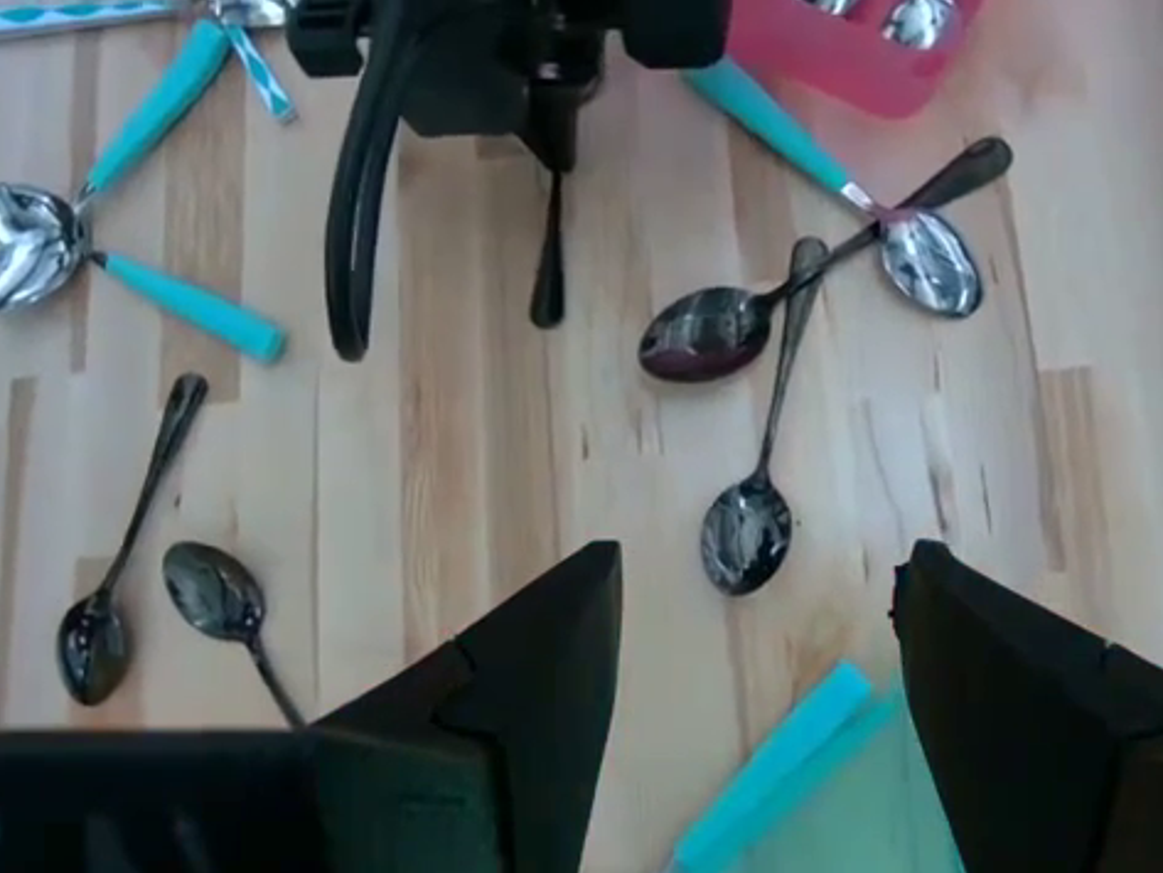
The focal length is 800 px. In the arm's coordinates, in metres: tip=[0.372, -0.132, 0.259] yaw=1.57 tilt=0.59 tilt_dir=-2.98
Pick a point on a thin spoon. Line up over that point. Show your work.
Thin spoon: pixel (92, 633)
Spot straight below the gripper: (767, 608)
Offset right in the image ≈ -0.329 m
Offset up in the image ≈ -0.012 m
Image right, in the arm's axes = (cos(yaw), sin(yaw)) = (cos(1.57), sin(1.57)) = (0.001, 1.000)
Image up, in the arm's axes = (-sin(yaw), cos(yaw)) = (-1.000, 0.001)
Move = offset right · image right + offset up · image up = -0.329 · (0.001, 1.000) + (-0.012) · (-1.000, 0.001) = (0.012, -0.329) m
Target = tip + move = (0.372, -0.132) + (0.012, -0.329) = (0.384, -0.461) m
Distance to move = √(0.012² + (-0.329)²) = 0.329 m
Lined up before moving (within 0.02 m)? 0.329 ≥ 0.02, so no
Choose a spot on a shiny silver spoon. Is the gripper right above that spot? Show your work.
Shiny silver spoon: pixel (217, 596)
Spot straight below the gripper: (767, 608)
Offset right in the image ≈ -0.258 m
Offset up in the image ≈ 0.005 m
Image right, in the arm's axes = (cos(yaw), sin(yaw)) = (cos(1.57), sin(1.57)) = (0.001, 1.000)
Image up, in the arm's axes = (-sin(yaw), cos(yaw)) = (-1.000, 0.001)
Move = offset right · image right + offset up · image up = -0.258 · (0.001, 1.000) + 0.005 · (-1.000, 0.001) = (-0.005, -0.258) m
Target = tip + move = (0.372, -0.132) + (-0.005, -0.258) = (0.367, -0.390) m
Distance to move = √((-0.005)² + (-0.258)²) = 0.258 m
Lined up (within 0.02 m)? 0.258 ≥ 0.02, so no
